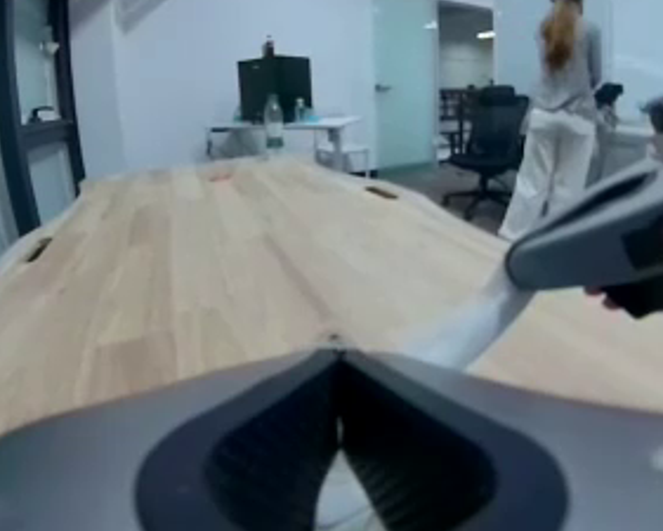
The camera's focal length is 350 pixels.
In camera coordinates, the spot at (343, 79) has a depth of 3.25 m.
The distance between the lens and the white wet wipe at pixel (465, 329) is 0.18 m.
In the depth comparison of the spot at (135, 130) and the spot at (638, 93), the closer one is the spot at (638, 93).
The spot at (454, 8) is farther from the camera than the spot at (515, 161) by 0.82 m.
